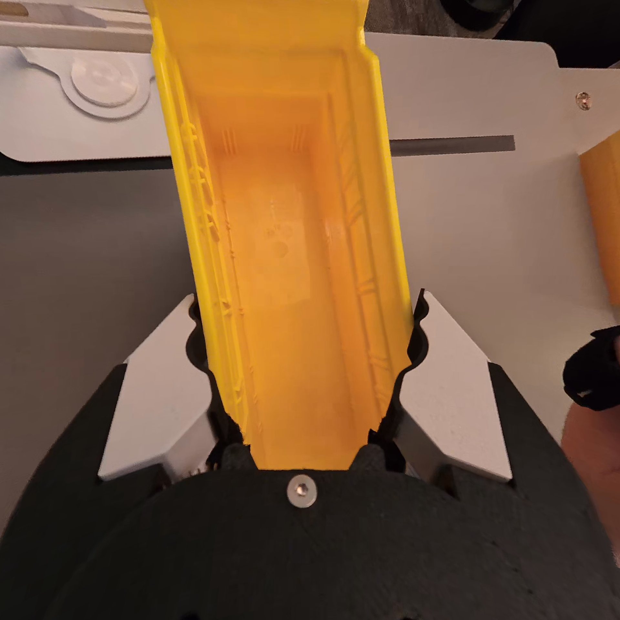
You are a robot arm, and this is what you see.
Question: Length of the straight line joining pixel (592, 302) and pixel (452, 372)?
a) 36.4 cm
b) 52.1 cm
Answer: b) 52.1 cm

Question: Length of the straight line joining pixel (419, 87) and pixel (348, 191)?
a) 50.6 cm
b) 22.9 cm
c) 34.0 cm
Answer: c) 34.0 cm

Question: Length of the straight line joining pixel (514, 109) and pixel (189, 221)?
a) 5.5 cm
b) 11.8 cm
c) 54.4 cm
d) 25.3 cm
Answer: c) 54.4 cm

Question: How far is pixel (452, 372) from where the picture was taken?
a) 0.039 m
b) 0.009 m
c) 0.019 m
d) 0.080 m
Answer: d) 0.080 m

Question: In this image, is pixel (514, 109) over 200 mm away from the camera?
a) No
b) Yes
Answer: b) Yes

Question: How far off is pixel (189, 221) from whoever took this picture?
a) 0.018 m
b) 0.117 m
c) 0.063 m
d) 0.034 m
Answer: b) 0.117 m

